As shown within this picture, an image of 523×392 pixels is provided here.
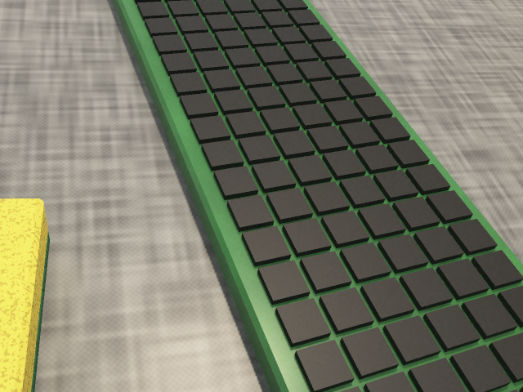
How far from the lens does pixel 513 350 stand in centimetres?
22.5

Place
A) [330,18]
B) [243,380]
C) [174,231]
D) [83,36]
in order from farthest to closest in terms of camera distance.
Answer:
[330,18] → [83,36] → [174,231] → [243,380]

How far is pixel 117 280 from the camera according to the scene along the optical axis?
0.787 feet

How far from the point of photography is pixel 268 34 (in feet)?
1.18

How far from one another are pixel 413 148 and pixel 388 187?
3.6cm

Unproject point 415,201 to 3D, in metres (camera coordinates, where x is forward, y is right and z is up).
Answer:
(0.275, 0.073, -0.002)

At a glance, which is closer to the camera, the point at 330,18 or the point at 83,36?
the point at 83,36

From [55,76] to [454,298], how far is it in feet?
0.78

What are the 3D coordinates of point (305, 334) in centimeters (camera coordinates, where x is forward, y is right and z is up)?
(21.6, 1.6, -5.1)

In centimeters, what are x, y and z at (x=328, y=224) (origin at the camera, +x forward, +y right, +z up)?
(25.6, 2.9, -1.3)

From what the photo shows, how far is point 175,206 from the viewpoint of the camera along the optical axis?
273 mm

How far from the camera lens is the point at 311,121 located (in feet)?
1.00

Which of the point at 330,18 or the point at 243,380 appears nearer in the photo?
the point at 243,380

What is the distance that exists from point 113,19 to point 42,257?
0.20 m

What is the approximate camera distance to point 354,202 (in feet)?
0.88

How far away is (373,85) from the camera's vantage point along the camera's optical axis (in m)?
0.34

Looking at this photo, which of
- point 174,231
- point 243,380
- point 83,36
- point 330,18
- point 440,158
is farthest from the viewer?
point 330,18

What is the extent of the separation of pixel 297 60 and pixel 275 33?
0.03 m

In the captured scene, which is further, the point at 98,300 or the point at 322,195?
the point at 322,195

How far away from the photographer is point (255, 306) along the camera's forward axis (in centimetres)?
22.5

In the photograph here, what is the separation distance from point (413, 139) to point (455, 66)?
0.381 feet

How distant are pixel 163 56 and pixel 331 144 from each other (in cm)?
10.8

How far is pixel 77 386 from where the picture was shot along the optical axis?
207 mm
